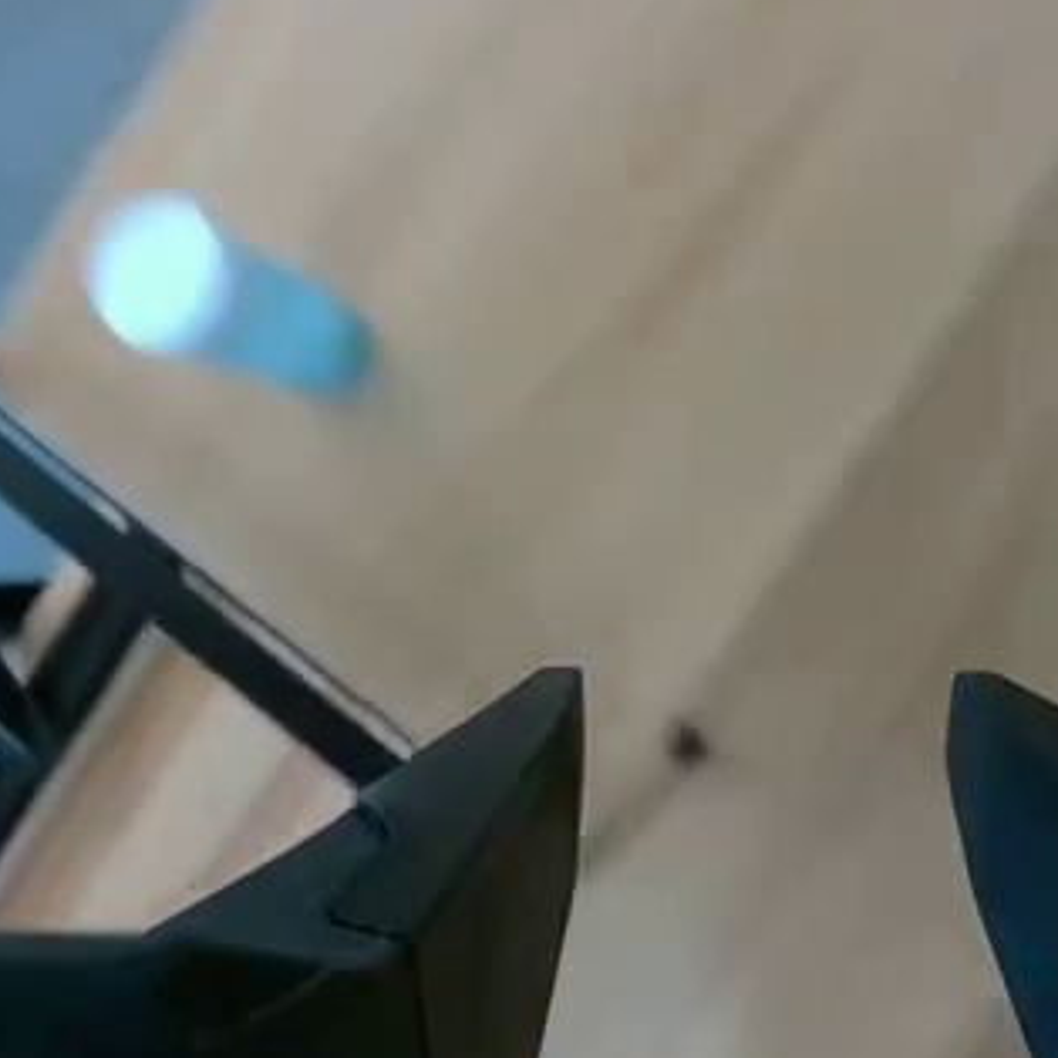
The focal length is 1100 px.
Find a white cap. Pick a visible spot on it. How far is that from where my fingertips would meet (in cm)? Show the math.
Where the fingertips would meet: pixel (789, 725), depth ≈ 11.0 cm
White cap: pixel (160, 254), depth ≈ 18.9 cm
Ahead = object depth - fingertip depth = 18.9 - 11.0 = 7.9 cm
Right of the fingertips ≈ -10.2 cm
Down from the fingertips ≈ -6.8 cm
Distance = √(ahead² + right² + down²) = √(7.9² + (-10.2)² + (-6.8)²) = 14.6 cm
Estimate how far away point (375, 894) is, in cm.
6.2
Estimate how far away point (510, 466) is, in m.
0.299
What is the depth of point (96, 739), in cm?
41.9
